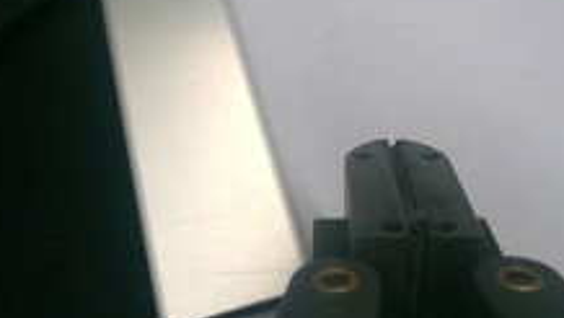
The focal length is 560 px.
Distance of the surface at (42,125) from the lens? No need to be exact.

11 cm

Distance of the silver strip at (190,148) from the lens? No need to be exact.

13 cm

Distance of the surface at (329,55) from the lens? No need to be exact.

14 cm

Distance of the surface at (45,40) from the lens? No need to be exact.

14 cm

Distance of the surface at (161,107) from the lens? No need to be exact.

13 cm

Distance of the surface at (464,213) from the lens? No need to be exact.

8 cm

